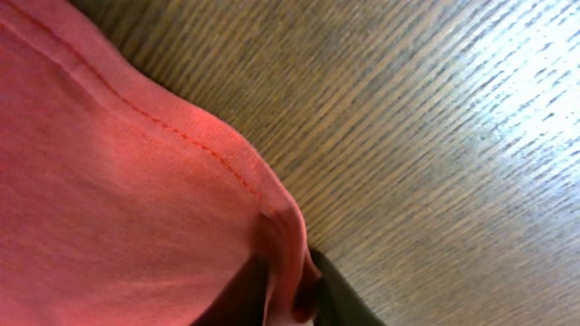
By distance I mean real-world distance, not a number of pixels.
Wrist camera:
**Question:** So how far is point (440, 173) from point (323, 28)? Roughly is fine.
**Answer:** about 5 cm

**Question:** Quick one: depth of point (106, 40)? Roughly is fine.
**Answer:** about 7 cm

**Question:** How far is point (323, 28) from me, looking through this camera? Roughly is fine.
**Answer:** about 7 cm

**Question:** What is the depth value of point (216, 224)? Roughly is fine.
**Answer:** about 9 cm

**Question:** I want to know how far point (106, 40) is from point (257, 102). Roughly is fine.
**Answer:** about 4 cm

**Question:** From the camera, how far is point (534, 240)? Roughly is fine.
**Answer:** about 9 cm

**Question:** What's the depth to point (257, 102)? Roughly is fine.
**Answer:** about 7 cm

